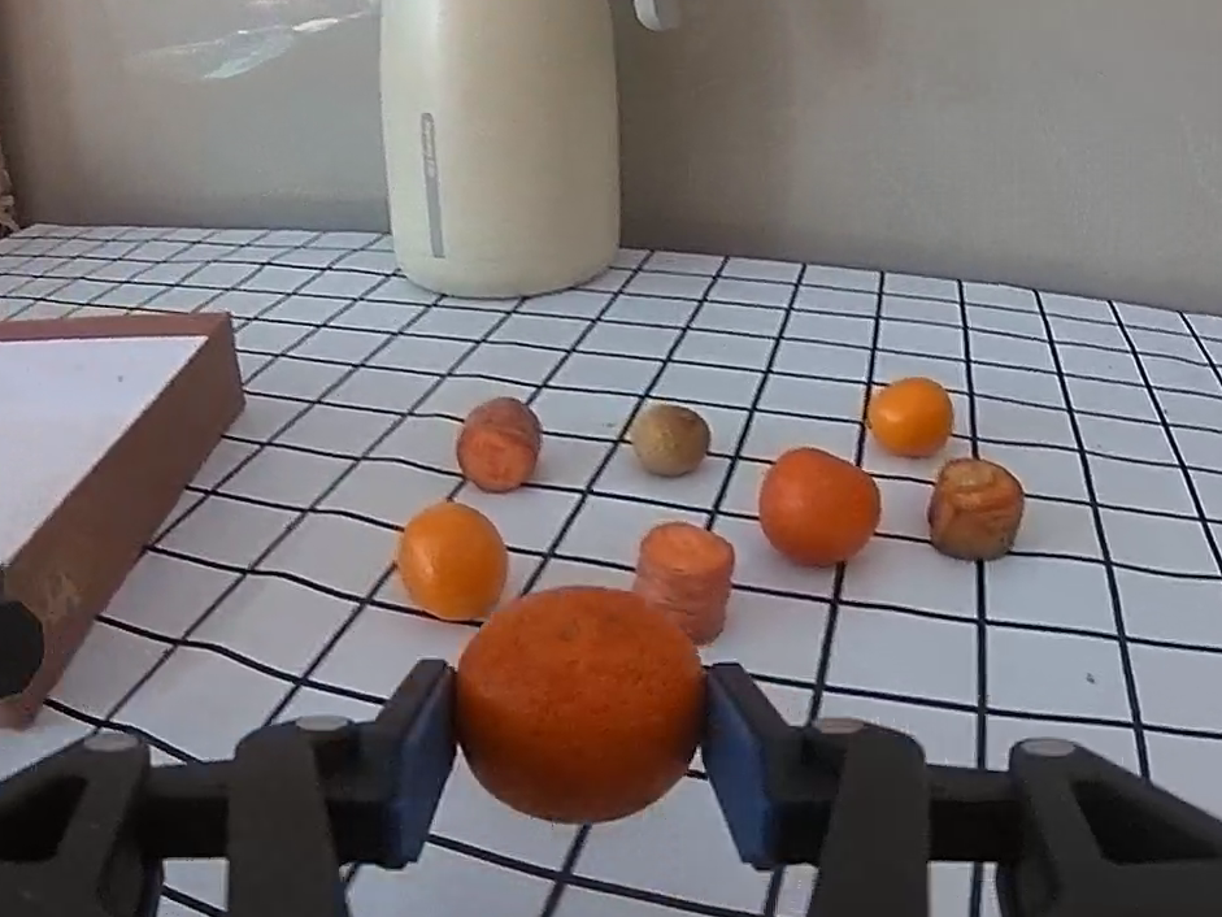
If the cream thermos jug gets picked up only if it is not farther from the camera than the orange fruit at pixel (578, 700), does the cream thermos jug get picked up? no
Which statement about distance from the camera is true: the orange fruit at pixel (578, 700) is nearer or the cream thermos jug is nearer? the orange fruit is nearer
